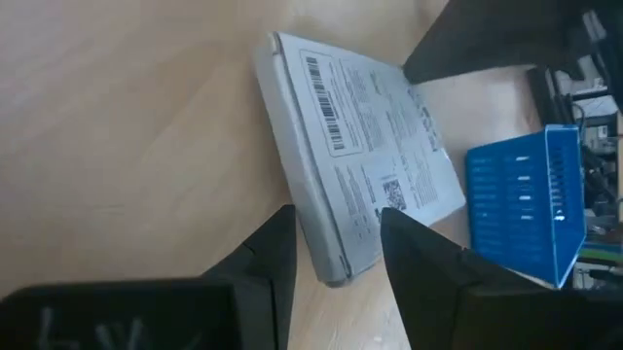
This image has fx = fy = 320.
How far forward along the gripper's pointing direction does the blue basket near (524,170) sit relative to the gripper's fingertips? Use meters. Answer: 0.106 m
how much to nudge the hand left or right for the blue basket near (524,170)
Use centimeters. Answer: 13.5 cm to the right
